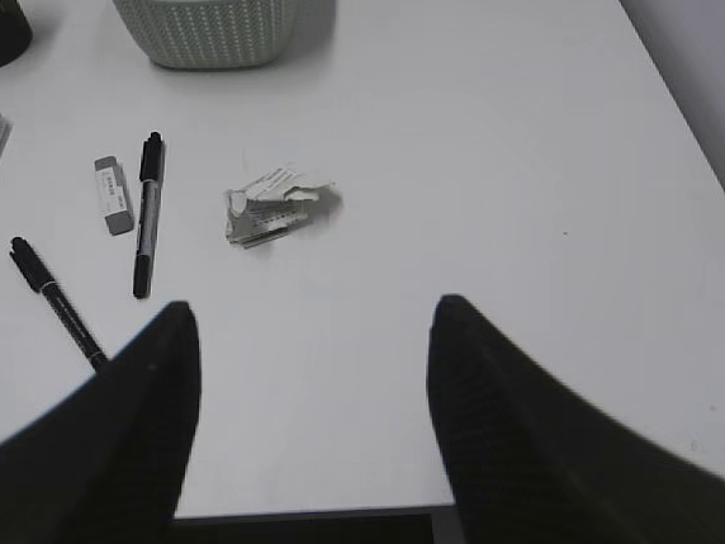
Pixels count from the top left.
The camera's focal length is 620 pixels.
If this photo were rotated 180 degrees, which side would the pale green perforated plastic basket at pixel x=205, y=1 be on, right or left?
A. left
B. right

B

Is it true that the pale green perforated plastic basket at pixel x=205, y=1 is anywhere but the left half of the image?
A. no
B. yes

A

